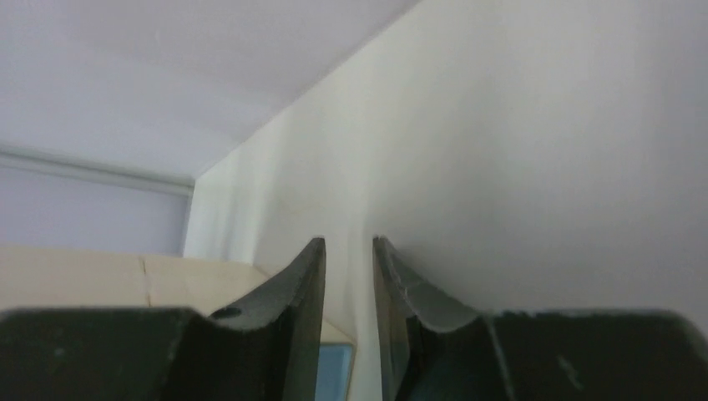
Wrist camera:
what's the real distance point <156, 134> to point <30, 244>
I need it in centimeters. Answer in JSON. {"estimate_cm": 35.7}
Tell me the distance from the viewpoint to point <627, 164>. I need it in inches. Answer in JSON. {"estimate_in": 3.2}
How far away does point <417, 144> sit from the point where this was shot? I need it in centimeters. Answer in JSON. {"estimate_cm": 14.7}
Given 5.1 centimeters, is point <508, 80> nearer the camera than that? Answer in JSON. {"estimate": false}
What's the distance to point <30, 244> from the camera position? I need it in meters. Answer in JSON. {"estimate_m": 0.552}
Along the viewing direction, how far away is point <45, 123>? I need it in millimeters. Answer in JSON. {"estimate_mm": 393}
